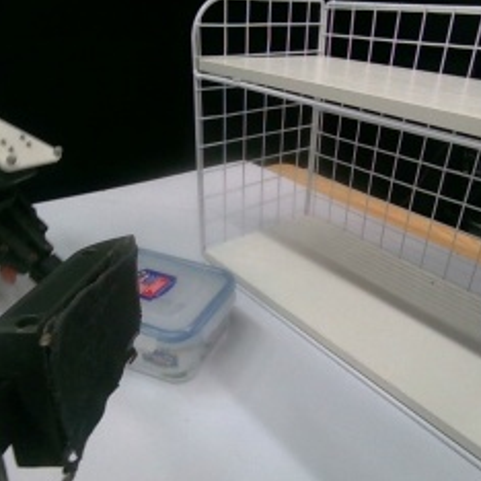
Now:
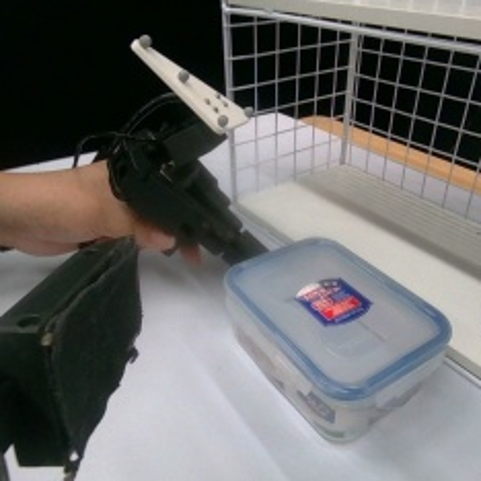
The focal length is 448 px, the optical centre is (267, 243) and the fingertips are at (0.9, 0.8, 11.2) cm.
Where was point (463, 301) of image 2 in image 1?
[415, 348]
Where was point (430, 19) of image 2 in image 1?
[382, 101]
